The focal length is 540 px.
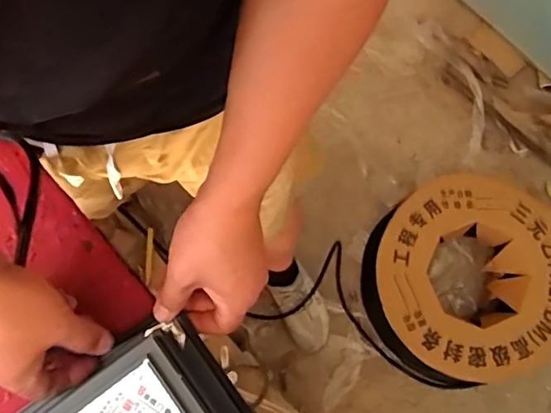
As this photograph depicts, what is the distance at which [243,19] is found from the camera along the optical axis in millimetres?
376

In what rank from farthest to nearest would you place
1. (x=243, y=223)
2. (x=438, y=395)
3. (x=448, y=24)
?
(x=448, y=24)
(x=438, y=395)
(x=243, y=223)

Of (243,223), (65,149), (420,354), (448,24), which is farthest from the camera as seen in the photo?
(448,24)

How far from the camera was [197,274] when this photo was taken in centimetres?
44.6

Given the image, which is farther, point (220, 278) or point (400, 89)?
point (400, 89)

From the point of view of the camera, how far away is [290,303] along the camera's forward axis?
124.7 cm

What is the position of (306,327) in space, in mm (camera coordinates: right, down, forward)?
(73, 285, 1271)

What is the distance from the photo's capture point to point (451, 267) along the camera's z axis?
1.345m

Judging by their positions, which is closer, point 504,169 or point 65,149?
point 65,149

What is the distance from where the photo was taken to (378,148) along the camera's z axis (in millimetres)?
1421

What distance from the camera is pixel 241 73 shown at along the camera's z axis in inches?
15.56

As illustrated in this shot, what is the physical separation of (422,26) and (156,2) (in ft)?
4.277

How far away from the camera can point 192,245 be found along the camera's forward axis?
44.2 cm

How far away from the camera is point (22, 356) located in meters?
0.400

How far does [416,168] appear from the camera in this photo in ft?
4.565

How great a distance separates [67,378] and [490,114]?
1249mm

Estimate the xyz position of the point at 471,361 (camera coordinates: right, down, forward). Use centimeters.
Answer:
(42.9, 33.8, 117.5)

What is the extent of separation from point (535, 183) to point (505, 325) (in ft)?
1.338

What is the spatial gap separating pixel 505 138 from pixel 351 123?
15.89 inches

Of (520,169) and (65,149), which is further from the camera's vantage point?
(520,169)

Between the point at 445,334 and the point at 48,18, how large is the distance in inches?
43.04

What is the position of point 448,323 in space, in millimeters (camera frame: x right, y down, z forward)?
(383, 258, 1192)

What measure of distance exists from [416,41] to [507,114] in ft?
1.021
